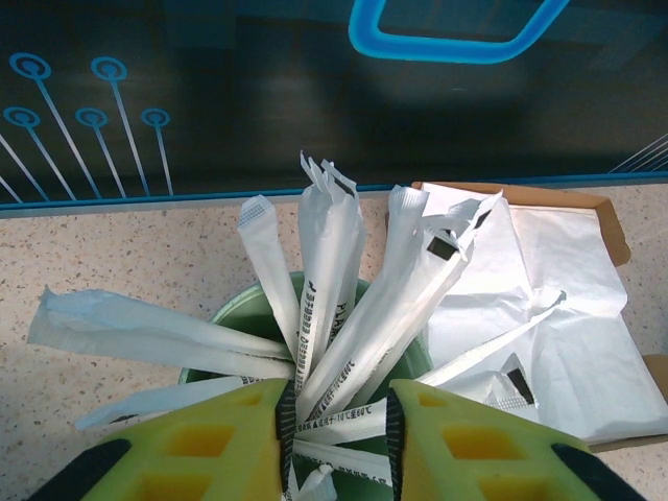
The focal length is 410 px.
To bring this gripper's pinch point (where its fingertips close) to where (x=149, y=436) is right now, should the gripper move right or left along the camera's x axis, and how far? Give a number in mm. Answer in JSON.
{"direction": "left", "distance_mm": 31}

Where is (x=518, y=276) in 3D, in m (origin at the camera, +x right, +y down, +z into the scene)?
(0.151, 0.021, 0.331)

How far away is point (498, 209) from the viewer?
13.54 inches

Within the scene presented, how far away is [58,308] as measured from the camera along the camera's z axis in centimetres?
8.7

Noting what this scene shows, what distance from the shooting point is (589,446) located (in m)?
0.289

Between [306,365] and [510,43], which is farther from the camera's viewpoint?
[510,43]

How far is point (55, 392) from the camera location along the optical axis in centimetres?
26.4

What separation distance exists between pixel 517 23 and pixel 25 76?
0.285 m

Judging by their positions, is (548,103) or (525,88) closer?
(525,88)

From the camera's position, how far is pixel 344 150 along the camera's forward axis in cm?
34.3

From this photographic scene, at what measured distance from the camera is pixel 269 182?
0.365 metres

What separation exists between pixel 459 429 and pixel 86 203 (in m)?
0.348

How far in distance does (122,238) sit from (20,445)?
14.7cm

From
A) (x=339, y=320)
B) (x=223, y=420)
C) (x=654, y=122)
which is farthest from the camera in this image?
(x=654, y=122)

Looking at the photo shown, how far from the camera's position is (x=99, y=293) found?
0.324 feet

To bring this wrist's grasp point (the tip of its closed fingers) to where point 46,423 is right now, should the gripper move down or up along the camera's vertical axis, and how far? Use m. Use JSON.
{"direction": "down", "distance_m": 0.076}

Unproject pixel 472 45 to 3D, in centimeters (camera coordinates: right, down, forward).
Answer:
(8.9, -13.1, 25.8)

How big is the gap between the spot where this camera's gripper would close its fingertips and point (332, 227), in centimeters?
5.3

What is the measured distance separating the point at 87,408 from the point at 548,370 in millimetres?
329

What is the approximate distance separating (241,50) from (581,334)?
1.082ft

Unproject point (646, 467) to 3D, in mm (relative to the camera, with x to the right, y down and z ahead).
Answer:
(271, 188, 349)

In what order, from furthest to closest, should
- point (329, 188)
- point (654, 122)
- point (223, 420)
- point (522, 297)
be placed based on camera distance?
point (654, 122) > point (522, 297) > point (329, 188) > point (223, 420)

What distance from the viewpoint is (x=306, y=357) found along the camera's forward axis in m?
0.171

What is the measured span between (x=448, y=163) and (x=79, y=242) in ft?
1.081

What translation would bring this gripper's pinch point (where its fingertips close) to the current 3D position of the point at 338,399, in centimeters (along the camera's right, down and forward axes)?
(0.1, 3.0, 8.1)

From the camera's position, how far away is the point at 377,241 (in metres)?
0.364

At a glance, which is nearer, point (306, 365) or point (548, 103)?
point (306, 365)
